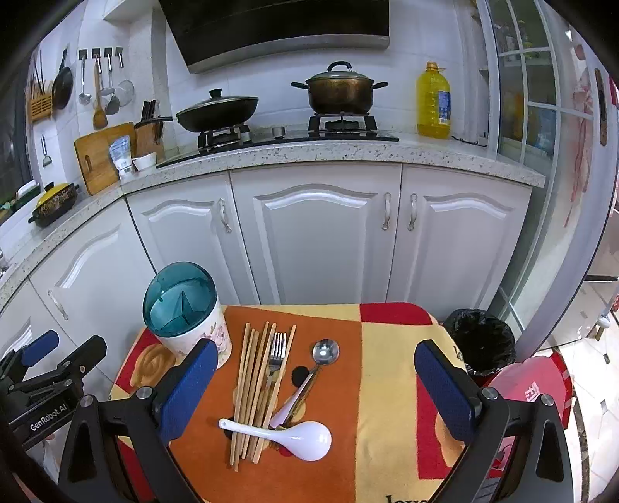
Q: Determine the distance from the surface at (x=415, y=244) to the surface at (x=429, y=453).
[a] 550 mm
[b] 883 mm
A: [a] 550 mm
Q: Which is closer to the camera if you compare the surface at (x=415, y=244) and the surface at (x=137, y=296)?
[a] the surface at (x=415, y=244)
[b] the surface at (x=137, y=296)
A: [a] the surface at (x=415, y=244)
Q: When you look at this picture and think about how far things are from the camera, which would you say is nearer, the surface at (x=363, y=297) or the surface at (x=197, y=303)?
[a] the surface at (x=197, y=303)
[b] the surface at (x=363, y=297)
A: [a] the surface at (x=197, y=303)
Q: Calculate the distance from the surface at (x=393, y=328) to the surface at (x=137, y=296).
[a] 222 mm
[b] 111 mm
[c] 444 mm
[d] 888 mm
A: [d] 888 mm
